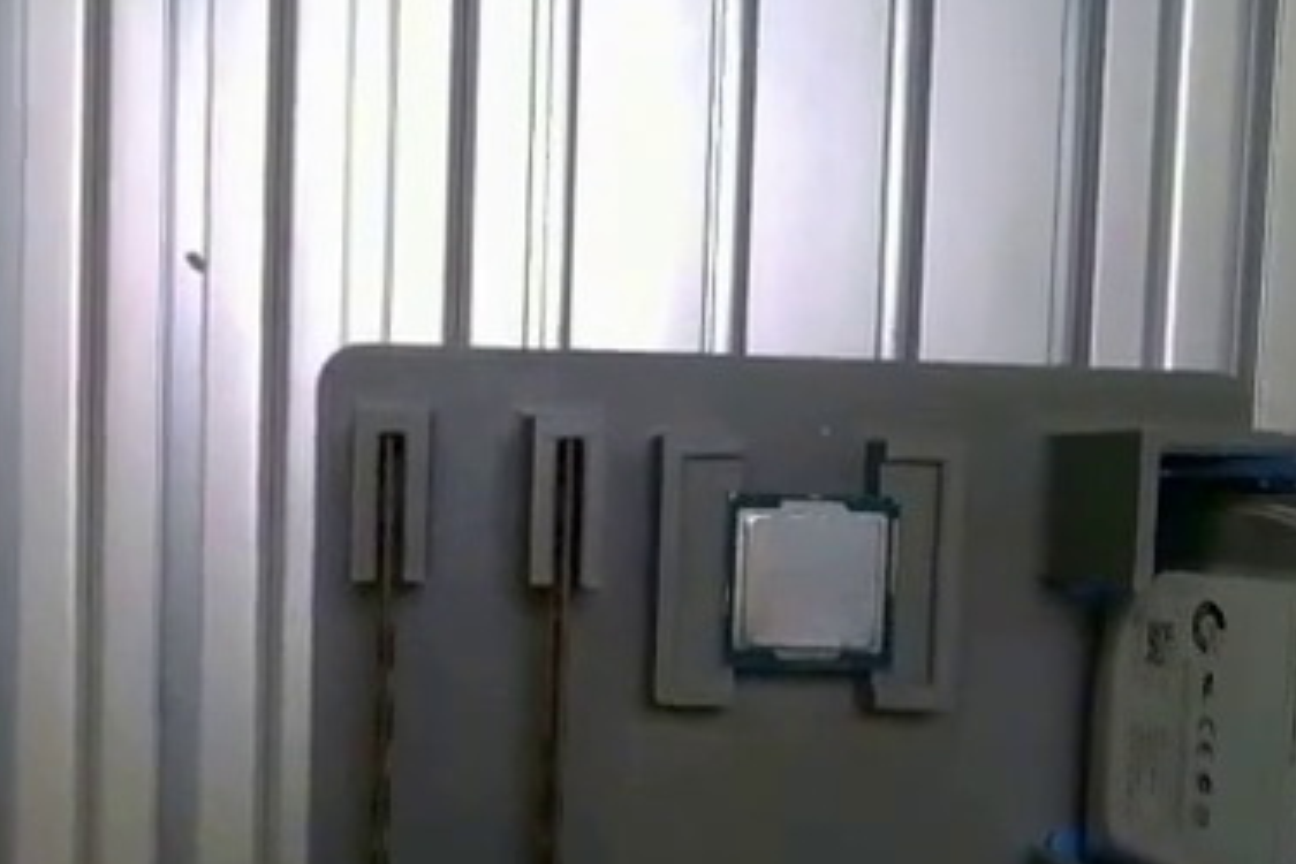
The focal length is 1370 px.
The small square silver processor chip is approximately 34mm in width.
The estimated depth of the small square silver processor chip from the camera is 285mm.
